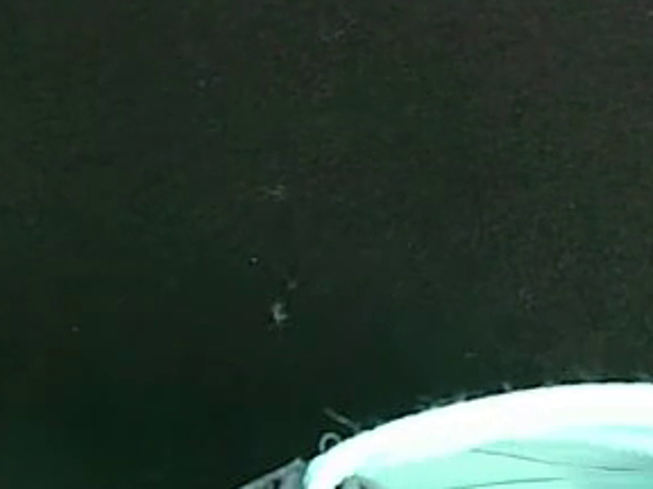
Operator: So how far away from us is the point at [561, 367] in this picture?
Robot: 29.3 centimeters
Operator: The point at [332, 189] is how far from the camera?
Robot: 30.8 centimeters
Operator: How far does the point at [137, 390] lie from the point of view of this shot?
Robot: 29.2 centimeters
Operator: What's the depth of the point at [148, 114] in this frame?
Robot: 31.3 centimeters
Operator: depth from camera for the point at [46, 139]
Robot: 31.1 centimeters
